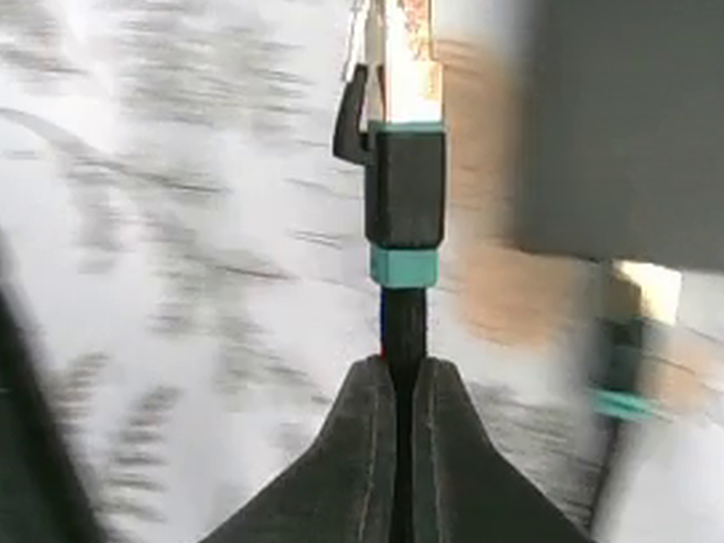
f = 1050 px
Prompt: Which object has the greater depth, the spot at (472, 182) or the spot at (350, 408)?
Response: the spot at (472, 182)

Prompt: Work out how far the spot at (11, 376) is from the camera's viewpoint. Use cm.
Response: around 26.6 centimetres

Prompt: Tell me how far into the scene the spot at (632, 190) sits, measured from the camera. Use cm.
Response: around 21.3 centimetres

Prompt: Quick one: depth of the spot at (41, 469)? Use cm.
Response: around 26.7 centimetres

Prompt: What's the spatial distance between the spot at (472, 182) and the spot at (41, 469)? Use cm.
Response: around 12.9 centimetres

